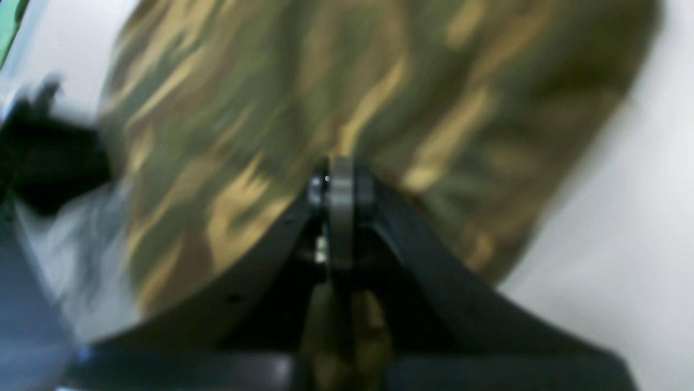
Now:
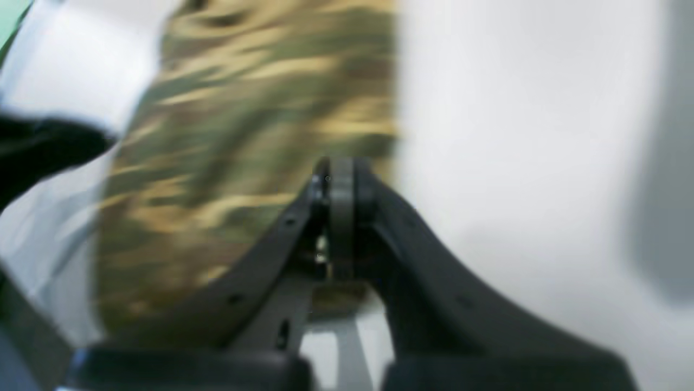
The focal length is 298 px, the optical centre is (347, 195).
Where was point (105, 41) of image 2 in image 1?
out of view
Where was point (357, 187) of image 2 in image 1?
on the gripper
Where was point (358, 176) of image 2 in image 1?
on the gripper
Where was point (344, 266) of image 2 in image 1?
on the gripper
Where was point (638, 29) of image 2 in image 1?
out of view
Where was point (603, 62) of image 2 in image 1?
out of view
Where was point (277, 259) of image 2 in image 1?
on the gripper
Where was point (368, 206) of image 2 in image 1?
on the gripper
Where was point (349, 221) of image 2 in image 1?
on the gripper
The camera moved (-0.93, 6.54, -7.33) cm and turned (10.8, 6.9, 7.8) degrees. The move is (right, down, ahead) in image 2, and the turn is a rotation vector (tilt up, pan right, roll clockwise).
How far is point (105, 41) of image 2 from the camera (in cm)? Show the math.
In image 1: out of view, so can't triangulate
Estimated depth ≈ 36.0 cm
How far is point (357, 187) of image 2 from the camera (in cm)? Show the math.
In image 1: it moves with the camera, so can't triangulate
Estimated depth ≈ 9.5 cm
